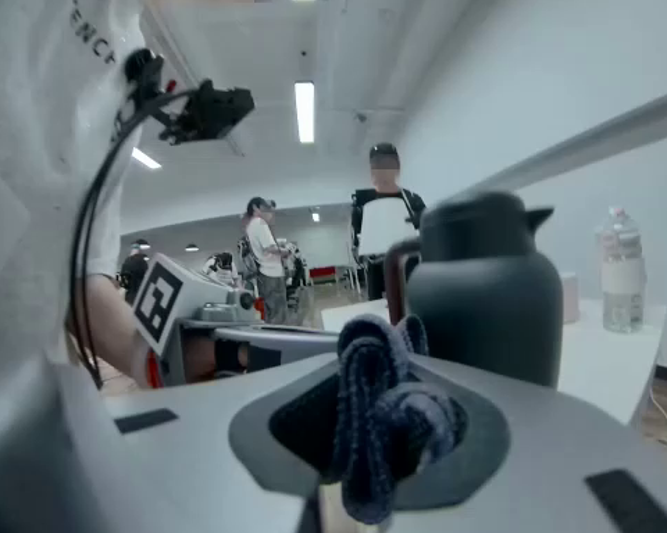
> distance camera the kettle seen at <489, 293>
Roughly 10.5 cm from the viewpoint.
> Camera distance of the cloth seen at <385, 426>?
6.9 cm or so.
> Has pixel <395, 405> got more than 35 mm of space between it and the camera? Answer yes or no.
Yes.
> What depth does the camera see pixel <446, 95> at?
About 155.3 cm.
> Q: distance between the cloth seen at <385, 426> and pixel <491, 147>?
203.0 cm
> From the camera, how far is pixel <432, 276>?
I'd estimate 13.6 cm.
